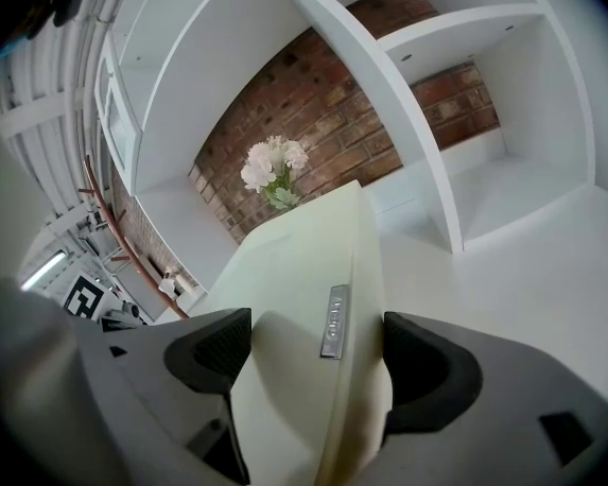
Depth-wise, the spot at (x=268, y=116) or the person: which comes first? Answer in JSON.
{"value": null}

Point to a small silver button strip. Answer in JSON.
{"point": [337, 322]}

